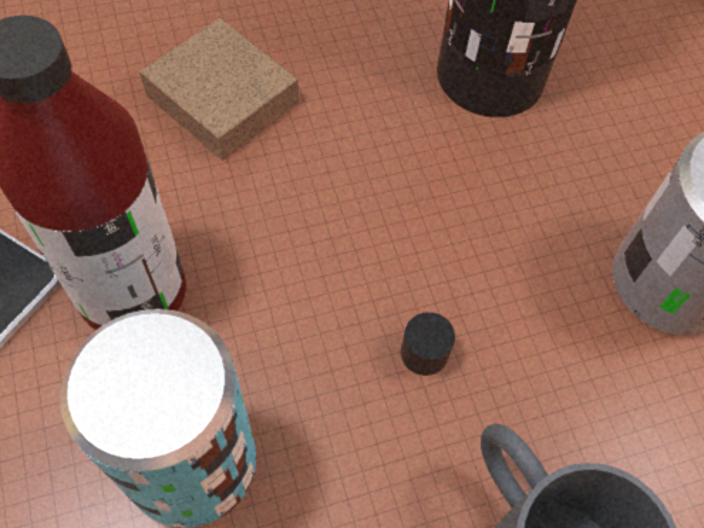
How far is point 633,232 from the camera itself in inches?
17.56

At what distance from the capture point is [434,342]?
0.43 m

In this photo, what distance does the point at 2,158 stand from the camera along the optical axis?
12.80 inches

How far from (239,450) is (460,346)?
154 millimetres

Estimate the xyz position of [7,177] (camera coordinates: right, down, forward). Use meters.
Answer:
(-0.137, -0.034, 0.328)

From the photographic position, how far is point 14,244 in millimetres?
466

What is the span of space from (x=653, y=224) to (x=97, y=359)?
28.3 cm

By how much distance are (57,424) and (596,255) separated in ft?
1.06

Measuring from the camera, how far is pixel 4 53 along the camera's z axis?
292mm

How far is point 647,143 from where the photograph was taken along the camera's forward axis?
528 millimetres

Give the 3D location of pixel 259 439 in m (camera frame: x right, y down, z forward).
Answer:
(-0.049, 0.093, 0.424)

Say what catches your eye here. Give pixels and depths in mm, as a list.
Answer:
- can [162, 416]: 304 mm
- cylinder [427, 343]: 426 mm
- box [221, 87]: 505 mm

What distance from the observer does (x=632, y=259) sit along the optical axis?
0.44 meters

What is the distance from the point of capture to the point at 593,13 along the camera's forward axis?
0.58 meters

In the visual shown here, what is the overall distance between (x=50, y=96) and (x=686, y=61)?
44.7cm
